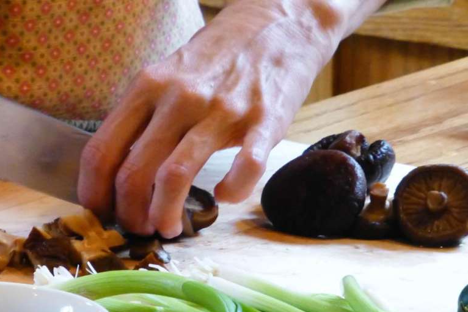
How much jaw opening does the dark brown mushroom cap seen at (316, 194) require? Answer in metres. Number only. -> 0.069
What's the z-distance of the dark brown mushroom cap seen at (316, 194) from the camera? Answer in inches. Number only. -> 39.2
